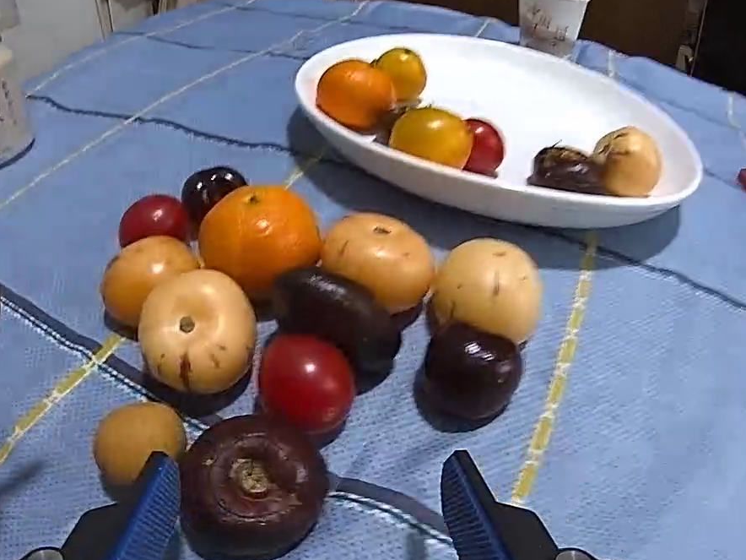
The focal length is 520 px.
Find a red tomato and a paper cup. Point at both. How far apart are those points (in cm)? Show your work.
Red tomato: pixel (306, 383), depth ≈ 15.1 cm
Paper cup: pixel (550, 9), depth ≈ 37.8 cm
Offset across the image ≈ 38.2 cm
Depth offset = 37.8 - 15.1 = 22.7 cm
Total distance = sqrt(offset across the image^2 + depth offset^2) = sqrt(38.2^2 + 22.7^2) = 44.4 cm
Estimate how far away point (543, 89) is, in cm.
34.2
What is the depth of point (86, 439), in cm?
16.5
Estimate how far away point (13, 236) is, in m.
0.250
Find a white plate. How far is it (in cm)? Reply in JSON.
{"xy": [541, 101], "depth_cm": 33.7}
